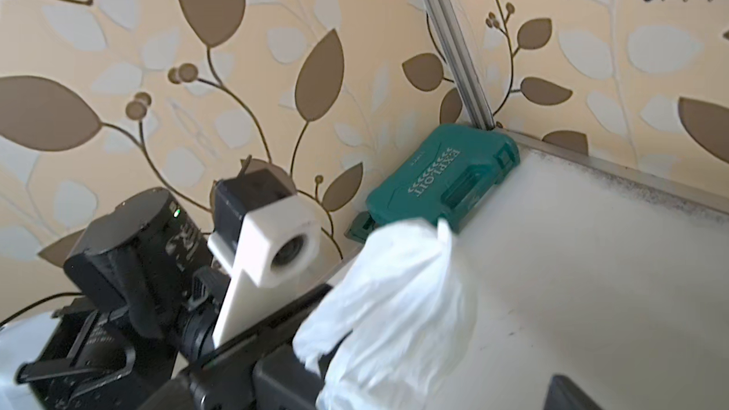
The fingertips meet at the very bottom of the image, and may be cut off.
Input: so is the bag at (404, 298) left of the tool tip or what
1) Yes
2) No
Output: 2)
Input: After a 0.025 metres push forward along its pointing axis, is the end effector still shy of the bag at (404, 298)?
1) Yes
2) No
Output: 1)
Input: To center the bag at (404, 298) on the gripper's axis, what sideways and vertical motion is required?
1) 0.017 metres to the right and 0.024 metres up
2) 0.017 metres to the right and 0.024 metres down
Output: 2)
